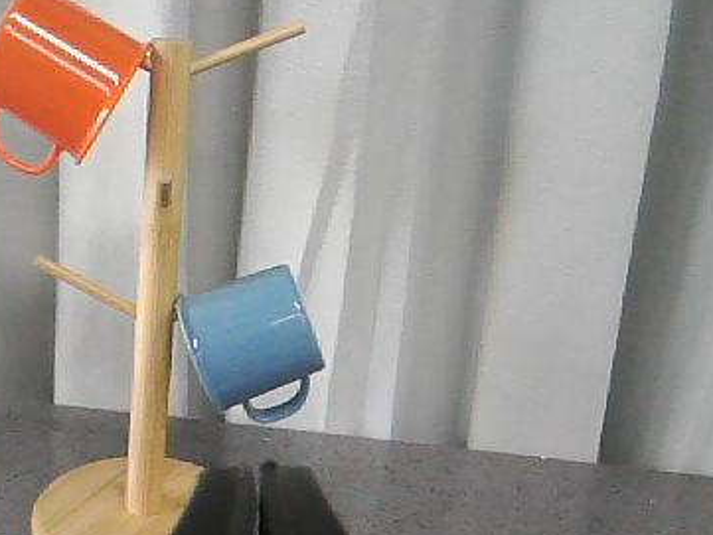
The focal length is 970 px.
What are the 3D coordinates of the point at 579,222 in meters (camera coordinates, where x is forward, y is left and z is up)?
(0.679, -0.149, 0.030)

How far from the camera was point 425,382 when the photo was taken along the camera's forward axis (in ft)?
2.425

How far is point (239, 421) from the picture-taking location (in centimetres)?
72.8

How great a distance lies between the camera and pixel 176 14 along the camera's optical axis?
0.610 m

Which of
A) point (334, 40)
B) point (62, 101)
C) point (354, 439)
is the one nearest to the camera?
point (62, 101)

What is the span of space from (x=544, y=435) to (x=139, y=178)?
350 mm

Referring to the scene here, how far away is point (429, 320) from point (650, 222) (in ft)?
0.543

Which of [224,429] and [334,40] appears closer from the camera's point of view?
[334,40]

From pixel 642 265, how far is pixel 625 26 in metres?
0.172

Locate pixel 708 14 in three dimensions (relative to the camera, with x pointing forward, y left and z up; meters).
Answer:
(0.662, -0.223, 0.161)

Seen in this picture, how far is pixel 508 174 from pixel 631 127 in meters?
0.081

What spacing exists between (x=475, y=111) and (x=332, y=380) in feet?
0.708

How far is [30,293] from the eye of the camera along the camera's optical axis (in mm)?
727

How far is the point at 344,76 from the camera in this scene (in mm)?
633

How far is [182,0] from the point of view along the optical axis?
0.611m

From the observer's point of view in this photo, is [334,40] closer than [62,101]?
No

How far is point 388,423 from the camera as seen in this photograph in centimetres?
73.4

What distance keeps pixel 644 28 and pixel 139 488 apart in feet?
1.376

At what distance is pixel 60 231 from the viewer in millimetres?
691

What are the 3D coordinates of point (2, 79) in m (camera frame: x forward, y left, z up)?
(0.468, 0.173, 0.092)

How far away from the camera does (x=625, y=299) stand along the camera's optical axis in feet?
2.365

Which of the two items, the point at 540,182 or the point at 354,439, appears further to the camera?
the point at 354,439

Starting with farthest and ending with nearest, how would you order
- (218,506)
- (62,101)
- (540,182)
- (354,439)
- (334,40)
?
(354,439) → (540,182) → (334,40) → (62,101) → (218,506)
